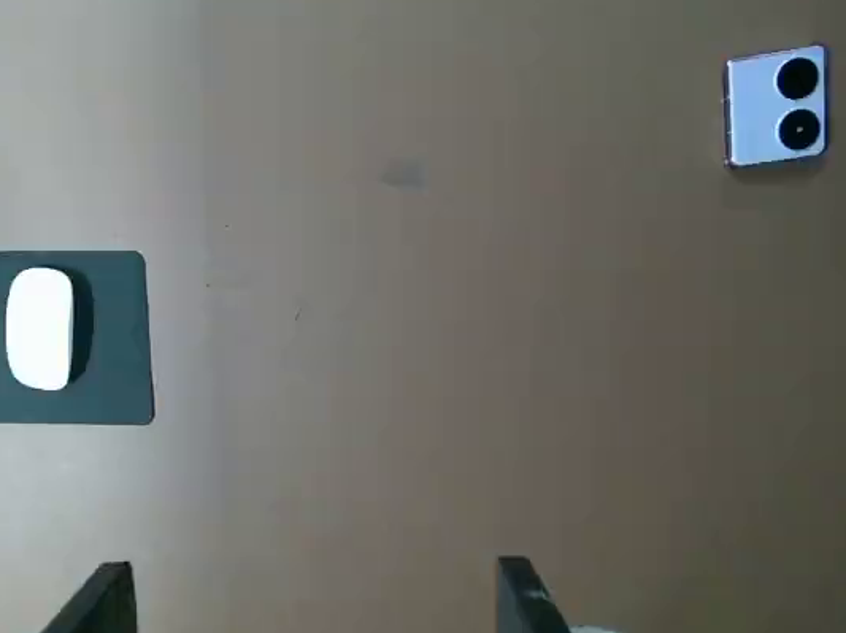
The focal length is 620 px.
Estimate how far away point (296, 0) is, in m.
0.518
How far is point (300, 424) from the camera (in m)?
0.575
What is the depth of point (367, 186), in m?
0.539
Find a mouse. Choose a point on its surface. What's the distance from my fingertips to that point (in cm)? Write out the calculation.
Where the fingertips would meet: at (320, 563), depth: about 15.6 cm
Mouse: at (40, 299), depth: about 55.2 cm
Ahead = object depth - fingertip depth = 55.2 - 15.6 = 39.6 cm
Right of the fingertips: about -27.5 cm
Down from the fingertips: about -9.9 cm
Straight-line distance = sqrt(ahead^2 + right^2 + down^2) = sqrt(39.6^2 + (-27.5)^2 + (-9.9)^2) = 49.2 cm
